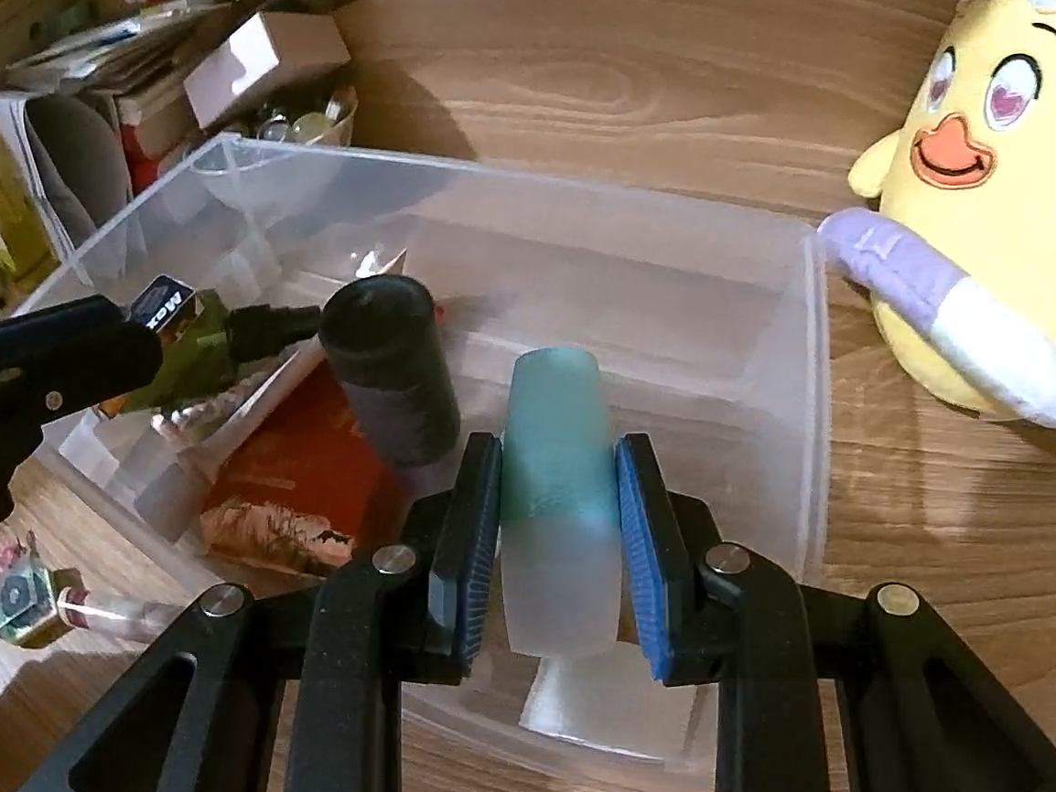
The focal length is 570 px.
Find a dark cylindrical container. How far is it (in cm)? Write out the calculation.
Pixel: (377, 327)
Endpoints: (340, 383), (444, 360)
Apparent size = √((444 - 340)² + (383 - 360)²) = 107 px
Physical size ≈ 2.3 cm
Depth = focal length × physical size / apparent size = 570 × 2.3 / 107 = 12.3 cm
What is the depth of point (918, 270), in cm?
15.0
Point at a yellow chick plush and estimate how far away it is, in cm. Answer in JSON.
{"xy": [1018, 137], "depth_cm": 12.8}
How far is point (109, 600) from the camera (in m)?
0.140
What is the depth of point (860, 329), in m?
0.237
